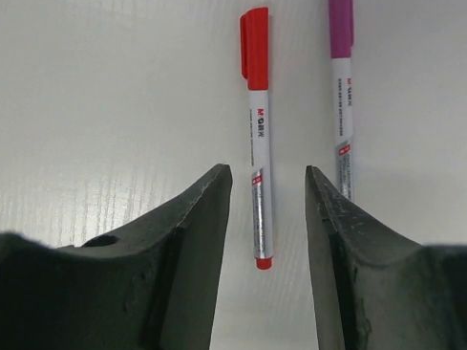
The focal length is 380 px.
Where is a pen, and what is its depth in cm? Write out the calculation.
Pixel: (255, 21)
Endpoints: (254, 9), (259, 268)
Span in pixels = √((259 - 254)² + (268 - 9)²) = 259 px
Physical span ≈ 14.1 cm
Depth = focal length × physical span / span in pixels = 380 × 14.1 / 259 = 20.7 cm
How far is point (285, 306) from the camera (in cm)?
22.1
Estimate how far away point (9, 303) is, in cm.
3.5
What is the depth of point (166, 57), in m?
0.195
